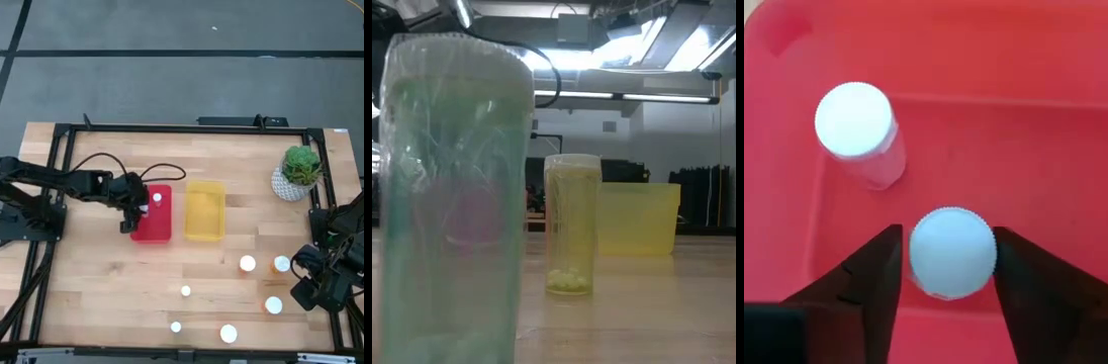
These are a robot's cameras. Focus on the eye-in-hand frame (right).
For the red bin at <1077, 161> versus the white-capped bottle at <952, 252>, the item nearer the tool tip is the white-capped bottle.
